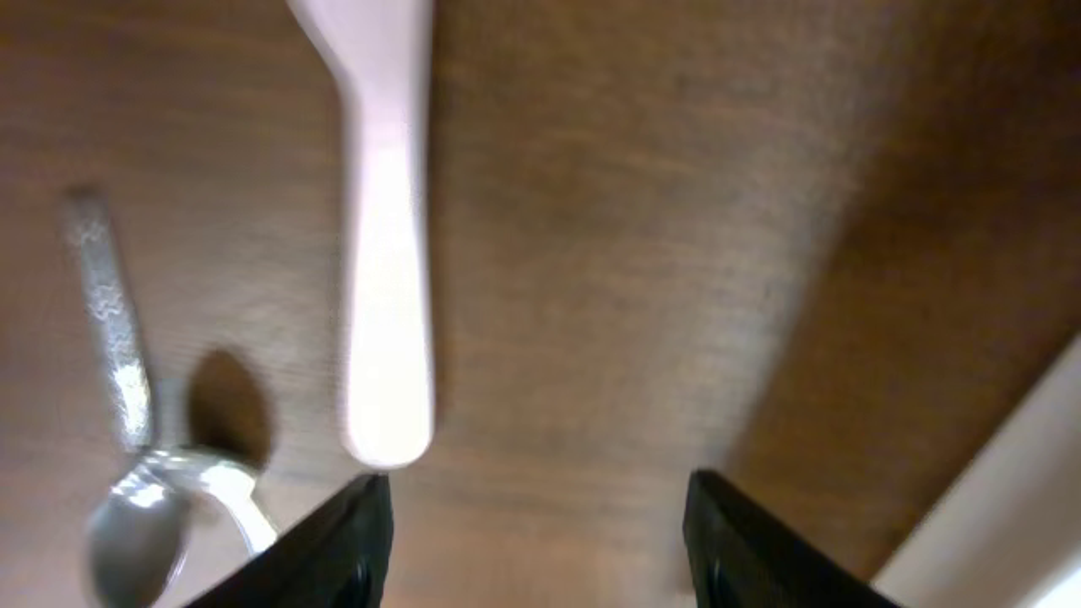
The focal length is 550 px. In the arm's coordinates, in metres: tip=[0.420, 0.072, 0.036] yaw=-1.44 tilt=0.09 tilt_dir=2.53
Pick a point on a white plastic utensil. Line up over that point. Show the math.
White plastic utensil: pixel (369, 34)
Going straight down, the gripper lands at: (551, 355)
Error right in the picture ≈ -0.033 m
Error up in the picture ≈ 0.069 m
Picture right, in the arm's axes = (cos(yaw), sin(yaw)) = (cos(-1.44), sin(-1.44)) = (0.130, -0.991)
Picture up, in the arm's axes = (-sin(yaw), cos(yaw)) = (0.991, 0.130)
Move = error right × picture right + error up × picture up = -0.033 × (0.130, -0.991) + 0.069 × (0.991, 0.130) = (0.064, 0.042) m
New position = tip + move = (0.420, 0.072) + (0.064, 0.042) = (0.484, 0.114) m
Distance to move = √(0.064² + 0.042²) = 0.077 m
Lined up to begin with (within 0.02 m)? 0.077 ≥ 0.02, so no
